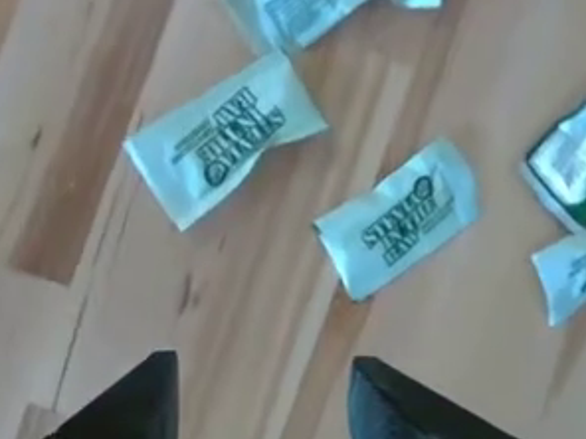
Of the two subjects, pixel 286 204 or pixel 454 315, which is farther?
pixel 454 315

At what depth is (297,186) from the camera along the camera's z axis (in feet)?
0.74

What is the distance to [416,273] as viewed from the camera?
0.24 metres

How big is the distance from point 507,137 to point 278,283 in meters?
0.10

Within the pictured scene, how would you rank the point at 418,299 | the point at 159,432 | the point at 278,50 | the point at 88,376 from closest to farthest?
1. the point at 159,432
2. the point at 88,376
3. the point at 278,50
4. the point at 418,299

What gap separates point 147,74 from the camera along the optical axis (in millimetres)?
205

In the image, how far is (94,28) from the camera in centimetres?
19.9

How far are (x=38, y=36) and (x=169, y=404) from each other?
147 mm

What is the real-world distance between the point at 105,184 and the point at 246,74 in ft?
0.19

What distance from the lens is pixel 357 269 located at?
0.757 feet

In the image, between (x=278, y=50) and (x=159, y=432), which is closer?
(x=159, y=432)

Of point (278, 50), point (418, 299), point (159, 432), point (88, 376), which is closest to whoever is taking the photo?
point (159, 432)

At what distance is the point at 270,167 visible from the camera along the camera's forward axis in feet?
0.72

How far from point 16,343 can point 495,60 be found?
0.646ft

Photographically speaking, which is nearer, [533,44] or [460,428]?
[460,428]

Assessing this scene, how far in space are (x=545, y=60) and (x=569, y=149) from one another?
3.5cm

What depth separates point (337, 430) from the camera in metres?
0.23

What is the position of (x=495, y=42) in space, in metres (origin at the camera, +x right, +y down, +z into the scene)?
(0.073, -0.064, 0.252)

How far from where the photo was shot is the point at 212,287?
21.4 centimetres

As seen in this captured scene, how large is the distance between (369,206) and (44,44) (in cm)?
12.0

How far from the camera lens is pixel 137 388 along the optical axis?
3.45 inches

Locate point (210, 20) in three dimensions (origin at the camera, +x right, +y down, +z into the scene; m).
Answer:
(-0.027, -0.064, 0.213)

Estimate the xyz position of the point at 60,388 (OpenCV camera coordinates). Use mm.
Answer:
(-75, 54, 195)
